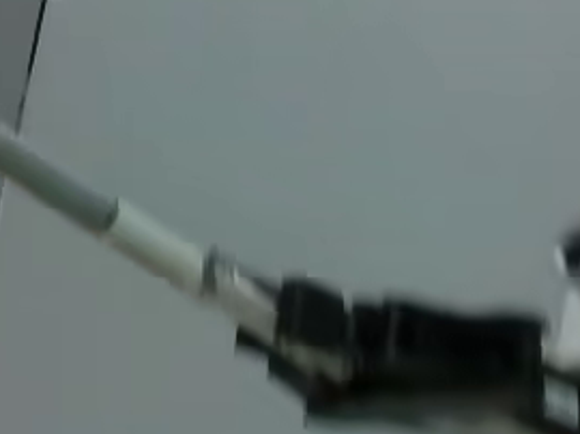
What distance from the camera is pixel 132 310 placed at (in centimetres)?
88.3

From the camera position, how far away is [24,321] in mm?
881

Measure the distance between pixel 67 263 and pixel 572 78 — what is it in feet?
1.189

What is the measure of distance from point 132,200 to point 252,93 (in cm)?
11.0

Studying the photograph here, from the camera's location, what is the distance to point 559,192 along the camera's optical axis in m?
0.904

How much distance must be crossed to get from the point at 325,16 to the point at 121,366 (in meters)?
0.277

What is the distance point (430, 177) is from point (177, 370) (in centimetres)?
21.5

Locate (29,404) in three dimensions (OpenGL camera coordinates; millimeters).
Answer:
(-177, -128, -875)

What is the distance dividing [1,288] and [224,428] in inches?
7.09

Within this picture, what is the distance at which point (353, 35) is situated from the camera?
2.969ft

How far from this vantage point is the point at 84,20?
90.3 centimetres

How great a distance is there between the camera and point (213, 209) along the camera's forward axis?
89.0cm

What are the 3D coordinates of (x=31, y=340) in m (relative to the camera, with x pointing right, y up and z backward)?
(-0.176, -0.085, -0.880)

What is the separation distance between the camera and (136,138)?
894mm

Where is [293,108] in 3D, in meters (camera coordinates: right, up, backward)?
(0.002, 0.074, -0.899)

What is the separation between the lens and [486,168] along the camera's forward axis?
35.45 inches

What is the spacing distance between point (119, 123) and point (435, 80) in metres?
0.216

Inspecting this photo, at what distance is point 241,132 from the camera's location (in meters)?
0.896
